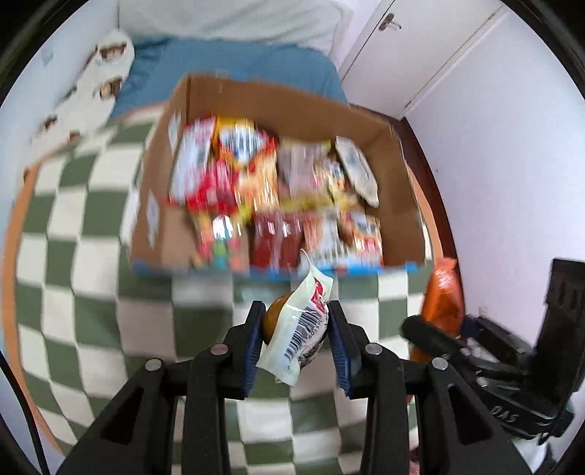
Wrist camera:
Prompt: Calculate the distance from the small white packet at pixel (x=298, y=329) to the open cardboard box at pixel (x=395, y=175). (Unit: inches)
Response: Just about 11.9 in.

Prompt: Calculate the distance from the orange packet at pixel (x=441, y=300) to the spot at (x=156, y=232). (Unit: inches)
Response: Just about 12.6 in.

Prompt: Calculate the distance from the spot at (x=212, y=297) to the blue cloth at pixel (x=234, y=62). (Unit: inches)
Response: Just about 48.7 in.

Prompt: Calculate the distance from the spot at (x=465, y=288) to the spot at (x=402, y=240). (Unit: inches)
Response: Just about 74.5 in.

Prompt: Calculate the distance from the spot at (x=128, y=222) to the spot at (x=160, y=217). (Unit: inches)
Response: Just about 2.3 in.

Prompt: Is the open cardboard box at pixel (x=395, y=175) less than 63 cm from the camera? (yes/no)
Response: Yes

